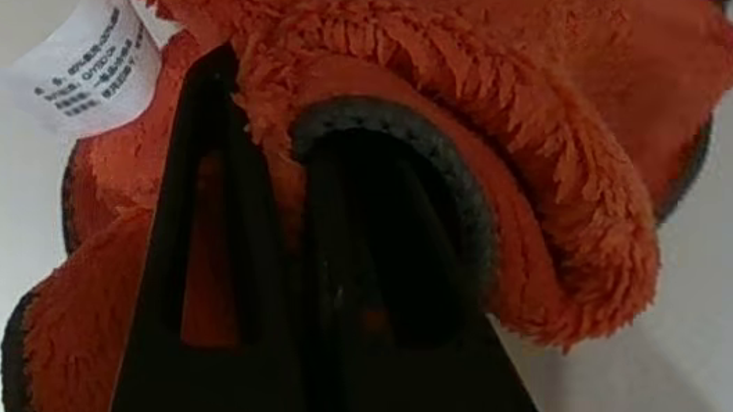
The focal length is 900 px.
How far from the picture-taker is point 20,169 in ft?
0.81

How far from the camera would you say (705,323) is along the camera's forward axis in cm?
30.7

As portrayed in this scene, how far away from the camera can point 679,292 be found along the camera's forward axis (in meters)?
0.30

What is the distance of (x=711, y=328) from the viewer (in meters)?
0.31

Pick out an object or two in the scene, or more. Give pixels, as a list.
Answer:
- towel [453,32]

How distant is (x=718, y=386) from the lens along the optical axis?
0.31 metres
